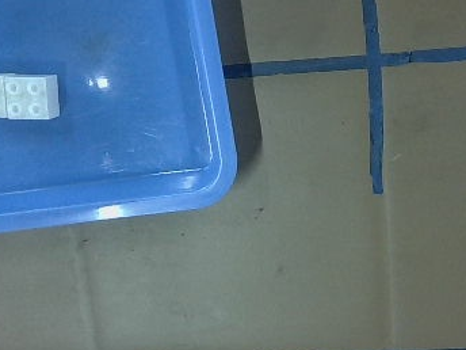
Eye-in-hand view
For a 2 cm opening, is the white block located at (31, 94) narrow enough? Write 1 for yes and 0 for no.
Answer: 0
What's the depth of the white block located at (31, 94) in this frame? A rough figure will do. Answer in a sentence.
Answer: The white block located at (31, 94) sits about 47 cm away.
